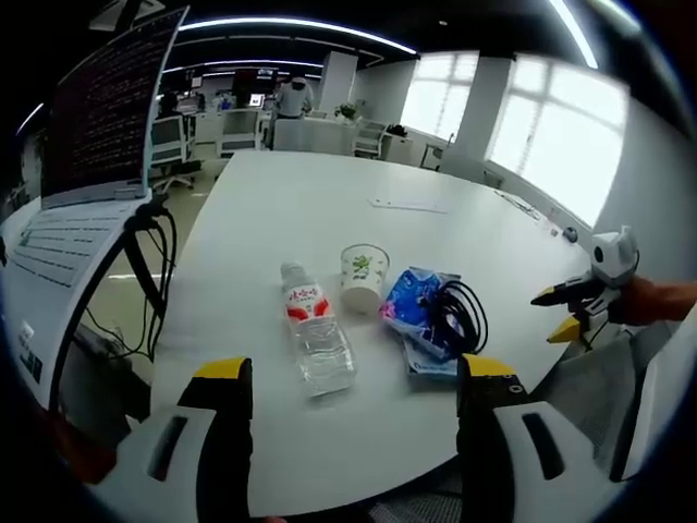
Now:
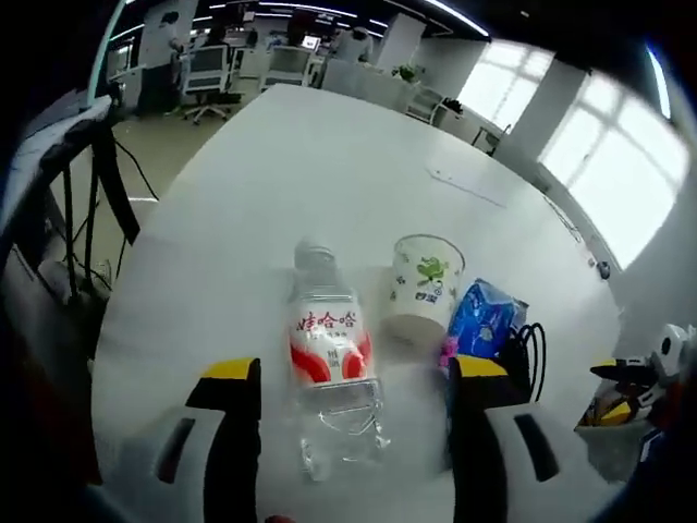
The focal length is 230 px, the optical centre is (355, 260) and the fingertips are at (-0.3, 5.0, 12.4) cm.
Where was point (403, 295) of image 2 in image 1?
[346, 280]
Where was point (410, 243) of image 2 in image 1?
[349, 251]
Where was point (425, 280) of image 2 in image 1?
[358, 269]
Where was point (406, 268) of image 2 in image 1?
[347, 265]
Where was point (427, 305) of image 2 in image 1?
[360, 281]
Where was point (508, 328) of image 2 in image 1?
[434, 292]
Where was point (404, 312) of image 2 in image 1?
[347, 288]
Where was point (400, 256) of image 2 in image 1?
[343, 260]
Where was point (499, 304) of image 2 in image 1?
[427, 279]
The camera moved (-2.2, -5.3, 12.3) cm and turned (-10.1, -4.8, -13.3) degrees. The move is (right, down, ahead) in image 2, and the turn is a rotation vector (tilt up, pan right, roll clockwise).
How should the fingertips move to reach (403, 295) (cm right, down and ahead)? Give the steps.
In image 1: (346, 280)
Lens distortion: small
Corrected for the turn = (346, 280) rotated by (10.1, 4.8, 13.3) degrees = (365, 239)
Parallax in y = 239 - 295 = -56 px
Pixels from centre = 239 - 260 = -21 px
Depth = (focal length · move down - pixels from centre · move ahead) / parallax = (230 · (-5.3) - (-21) · 12.3) / (-56) = (-1219 - (-258.3)) / (-56) = -960.7 / (-56) = 17.2 cm
Right of the camera = (x - centre x) · depth / focal length = (403 - 355) · 17.2 / 230 = 3.6 cm
Down from the camera = (y - centre y) · depth / focal length = (295 - 260) · 17.2 / 230 = 2.6 cm
From the fingertips = (right, down, depth) - fingertips = (3.6, 2.6, 17.2) - (-0.3, 5.0, 12.4) = (3.9, -2.4, 4.8) cm
Would closing now pinch that exact spot? no
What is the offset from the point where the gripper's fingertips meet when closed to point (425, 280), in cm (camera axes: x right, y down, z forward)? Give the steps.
In image 1: (358, 269)
Lens distortion: small
Corrected for the turn = (358, 269) rotated by (10.1, 4.8, 13.3) degrees = (380, 231)
Parallax in y = 231 - 280 = -49 px
Pixels from centre = 231 - 260 = -29 px
Depth = (focal length · move down - pixels from centre · move ahead) / parallax = (230 · (-5.3) - (-29) · 12.3) / (-49) = (-1219 - (-356.7)) / (-49) = -862.3 / (-49) = 17.6 cm
Right of the camera ≈ 5.5 cm
Down from the camera ≈ 1.6 cm
From the fingertips = (right, down, depth) - fingertips = (5.5, 1.6, 17.6) - (-0.3, 5.0, 12.4) = (5.8, -3.4, 5.2) cm
Would closing now pinch that exact spot? no
